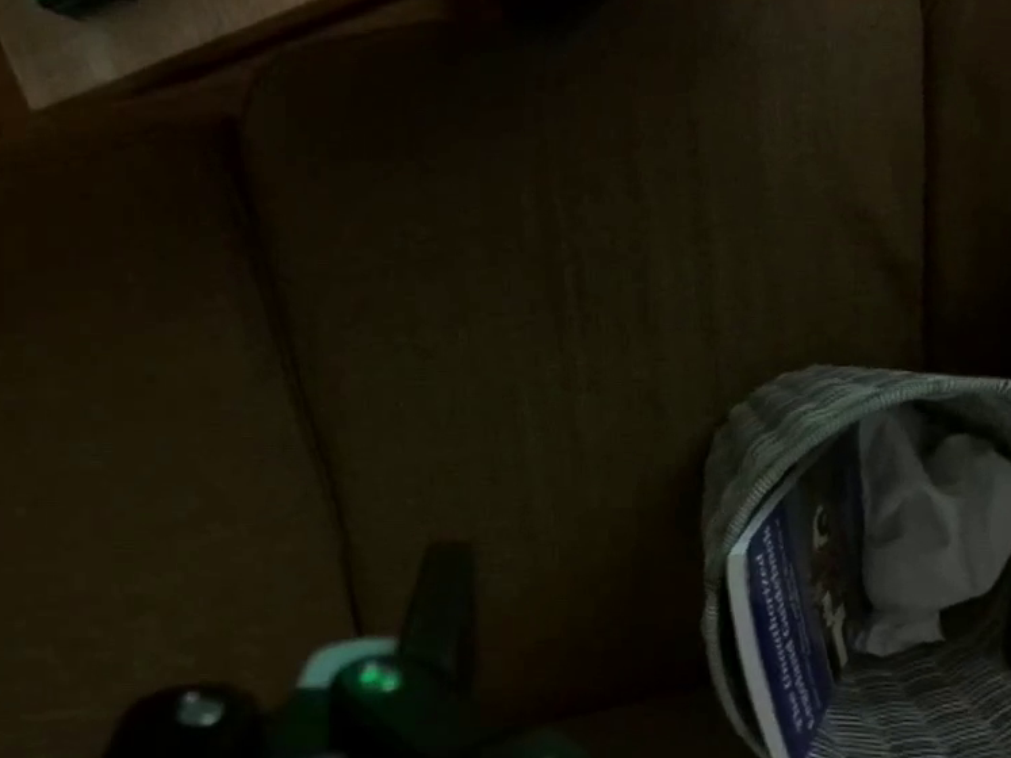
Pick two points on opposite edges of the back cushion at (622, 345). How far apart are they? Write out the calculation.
Actual size ≈ 51.2 cm
Edge pixels: (310, 404), (919, 289)
Size in pixels = sqrt((919 - 310)^2 + (404 - 289)^2) = 620 px
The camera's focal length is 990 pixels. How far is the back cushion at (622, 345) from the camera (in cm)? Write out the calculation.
Distance from the camera = focal length * actual size / size in pixels = 990 * 51.2 / 620 = 81.8 cm
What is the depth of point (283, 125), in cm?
79.6
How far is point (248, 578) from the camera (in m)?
0.89
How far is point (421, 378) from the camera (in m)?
0.83
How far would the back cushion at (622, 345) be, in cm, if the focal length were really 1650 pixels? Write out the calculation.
Distance from the camera = focal length * actual size / size in pixels = 1650 * 51.2 / 620 = 136.3 cm
